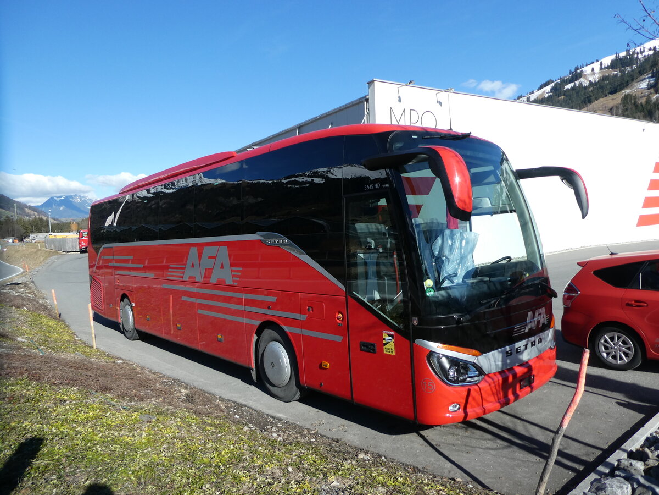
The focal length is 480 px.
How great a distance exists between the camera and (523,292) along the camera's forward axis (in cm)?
521

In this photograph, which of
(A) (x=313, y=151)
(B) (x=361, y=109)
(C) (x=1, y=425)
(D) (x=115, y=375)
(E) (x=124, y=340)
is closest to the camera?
(C) (x=1, y=425)

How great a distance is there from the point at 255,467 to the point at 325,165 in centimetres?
342

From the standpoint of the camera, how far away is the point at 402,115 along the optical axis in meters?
19.3

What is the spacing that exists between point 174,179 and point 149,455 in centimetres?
663

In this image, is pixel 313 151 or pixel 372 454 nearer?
pixel 372 454

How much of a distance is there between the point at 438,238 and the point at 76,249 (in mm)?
73727

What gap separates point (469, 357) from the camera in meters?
4.69

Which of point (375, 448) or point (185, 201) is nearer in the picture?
point (375, 448)

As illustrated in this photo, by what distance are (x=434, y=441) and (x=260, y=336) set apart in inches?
117

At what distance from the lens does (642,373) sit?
6.94m

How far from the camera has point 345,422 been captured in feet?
19.5

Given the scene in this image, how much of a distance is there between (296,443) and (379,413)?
5.10ft

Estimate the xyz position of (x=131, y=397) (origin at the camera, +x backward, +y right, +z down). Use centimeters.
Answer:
(-614, -253, 192)

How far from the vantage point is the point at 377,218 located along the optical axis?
5.09 metres

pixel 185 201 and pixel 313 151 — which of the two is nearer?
pixel 313 151

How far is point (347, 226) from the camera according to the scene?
215 inches

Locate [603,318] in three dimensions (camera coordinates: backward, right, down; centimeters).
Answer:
(-707, 404, 105)

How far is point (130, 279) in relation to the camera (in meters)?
11.4

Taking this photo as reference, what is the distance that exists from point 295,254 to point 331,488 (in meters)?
2.98

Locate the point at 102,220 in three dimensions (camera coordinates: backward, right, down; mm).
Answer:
(-13219, -6235, -733)

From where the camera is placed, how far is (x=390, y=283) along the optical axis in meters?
4.91

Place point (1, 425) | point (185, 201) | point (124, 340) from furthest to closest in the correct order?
point (124, 340), point (185, 201), point (1, 425)
